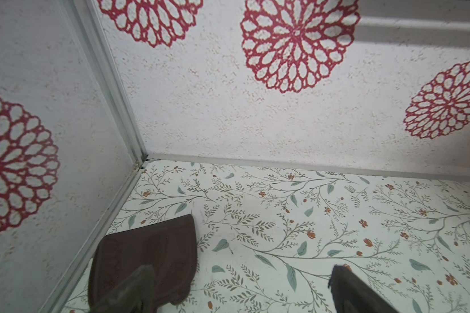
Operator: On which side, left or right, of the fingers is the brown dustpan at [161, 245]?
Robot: left
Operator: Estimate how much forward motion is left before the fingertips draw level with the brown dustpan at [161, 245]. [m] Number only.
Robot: 0.187
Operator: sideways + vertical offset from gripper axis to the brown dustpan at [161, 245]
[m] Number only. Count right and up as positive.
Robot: [-0.141, -0.179]
